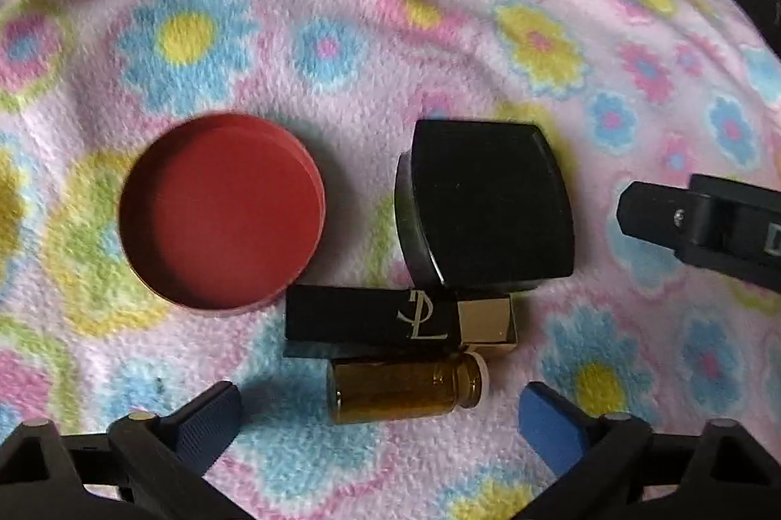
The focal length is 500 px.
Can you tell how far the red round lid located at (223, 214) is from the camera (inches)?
6.6 inches
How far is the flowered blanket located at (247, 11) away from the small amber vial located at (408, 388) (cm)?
17.0 centimeters
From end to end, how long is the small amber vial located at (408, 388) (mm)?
52 millimeters
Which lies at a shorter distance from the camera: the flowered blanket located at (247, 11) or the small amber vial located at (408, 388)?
the small amber vial
